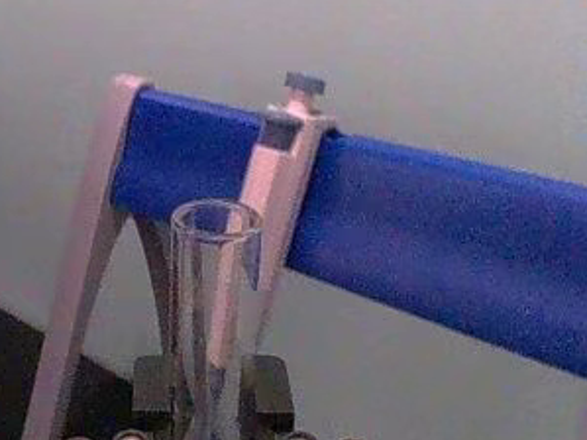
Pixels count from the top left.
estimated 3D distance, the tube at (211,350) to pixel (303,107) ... 214 mm
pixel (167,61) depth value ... 550 mm
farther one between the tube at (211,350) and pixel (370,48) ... pixel (370,48)
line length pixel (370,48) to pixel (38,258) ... 378 mm
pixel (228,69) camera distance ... 523 mm
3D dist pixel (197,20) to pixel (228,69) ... 43 mm
